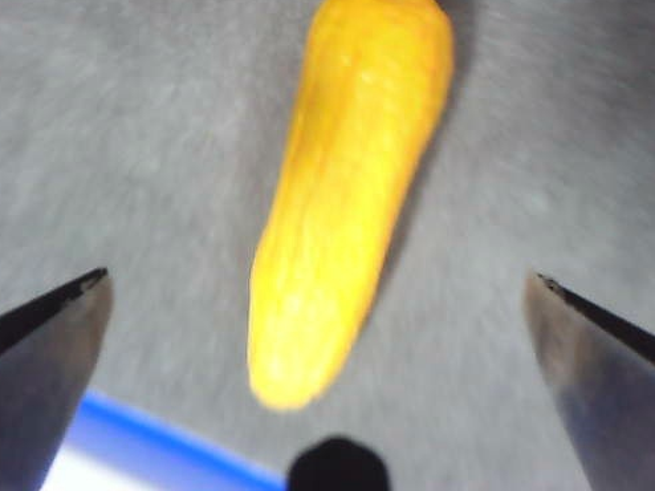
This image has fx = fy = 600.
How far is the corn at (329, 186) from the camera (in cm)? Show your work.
Real size ≈ 3.9 cm
Edge pixels: (278, 174), (405, 204)
Apparent size = √((405 − 278)² + (204 − 174)²) = 130 px
Depth = focal length × real size / apparent size = 600 × 3.9 / 130 = 18.0 cm
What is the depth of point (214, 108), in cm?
21.0
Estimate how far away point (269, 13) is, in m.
0.20
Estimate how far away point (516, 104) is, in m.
0.19
